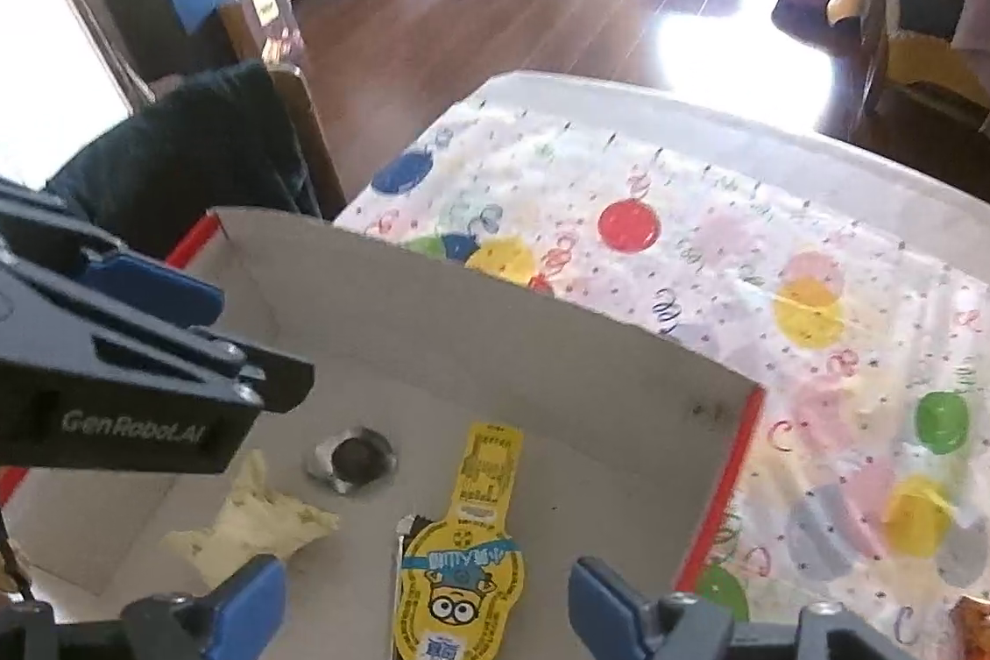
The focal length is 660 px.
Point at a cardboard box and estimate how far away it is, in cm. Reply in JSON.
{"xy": [634, 426], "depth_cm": 27.9}
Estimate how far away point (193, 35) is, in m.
1.762
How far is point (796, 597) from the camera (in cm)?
26.7
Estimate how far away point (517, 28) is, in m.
1.950
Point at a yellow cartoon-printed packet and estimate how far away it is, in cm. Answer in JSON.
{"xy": [464, 572], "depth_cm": 27.7}
